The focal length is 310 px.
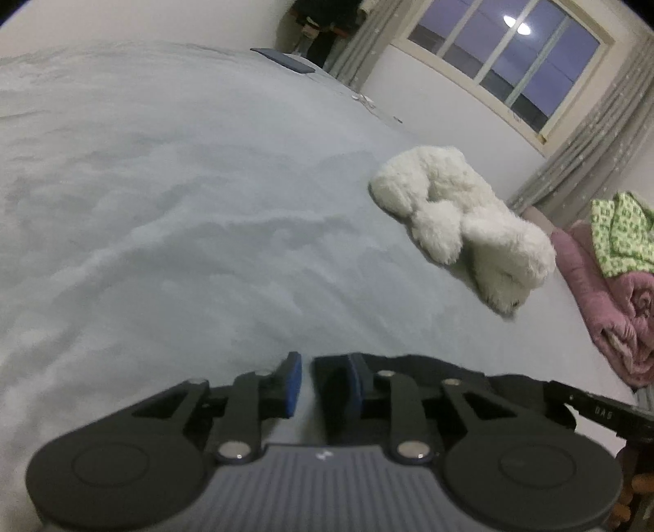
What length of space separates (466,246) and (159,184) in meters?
0.34

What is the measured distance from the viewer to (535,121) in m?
1.62

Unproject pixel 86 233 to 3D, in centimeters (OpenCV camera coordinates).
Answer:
(-13.9, -3.3, 13.7)

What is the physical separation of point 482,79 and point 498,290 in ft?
7.24

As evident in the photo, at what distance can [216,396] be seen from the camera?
8.6 cm

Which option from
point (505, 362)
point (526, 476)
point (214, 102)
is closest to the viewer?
point (526, 476)

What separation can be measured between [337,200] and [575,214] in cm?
227.6

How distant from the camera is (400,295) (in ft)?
0.82

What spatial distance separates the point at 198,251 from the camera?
0.17m

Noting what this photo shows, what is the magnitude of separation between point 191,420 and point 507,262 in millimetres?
355

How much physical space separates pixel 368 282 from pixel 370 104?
1.09m

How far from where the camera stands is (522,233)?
302 millimetres

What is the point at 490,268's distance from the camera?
0.33m

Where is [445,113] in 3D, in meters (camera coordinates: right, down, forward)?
(0.854, -1.246, 1.802)

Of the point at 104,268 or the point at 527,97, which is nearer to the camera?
the point at 104,268

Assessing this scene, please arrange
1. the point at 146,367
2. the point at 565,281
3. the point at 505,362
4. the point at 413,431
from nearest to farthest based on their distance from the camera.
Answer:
1. the point at 413,431
2. the point at 146,367
3. the point at 505,362
4. the point at 565,281

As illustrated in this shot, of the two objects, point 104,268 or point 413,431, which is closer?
point 413,431

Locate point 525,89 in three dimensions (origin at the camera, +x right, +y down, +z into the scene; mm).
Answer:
(1471, -1468, 1533)

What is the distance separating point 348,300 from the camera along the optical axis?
8.37 inches

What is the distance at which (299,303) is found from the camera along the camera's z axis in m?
0.19

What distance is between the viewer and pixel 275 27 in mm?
1468

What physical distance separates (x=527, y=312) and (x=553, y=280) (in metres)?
0.47

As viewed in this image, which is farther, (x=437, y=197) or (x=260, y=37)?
(x=260, y=37)
